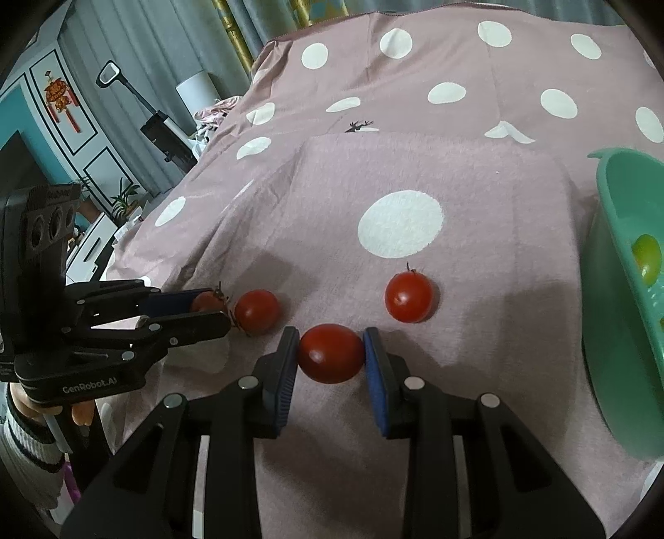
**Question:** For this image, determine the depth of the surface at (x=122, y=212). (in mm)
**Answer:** ~1625 millimeters

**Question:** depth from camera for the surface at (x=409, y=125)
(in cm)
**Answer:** ~29.2 centimeters

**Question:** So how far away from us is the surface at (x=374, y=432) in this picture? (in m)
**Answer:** ~0.107 meters

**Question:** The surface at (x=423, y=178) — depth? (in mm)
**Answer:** ~202 millimeters

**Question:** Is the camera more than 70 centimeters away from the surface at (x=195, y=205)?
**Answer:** no

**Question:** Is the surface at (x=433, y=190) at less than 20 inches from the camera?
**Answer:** yes

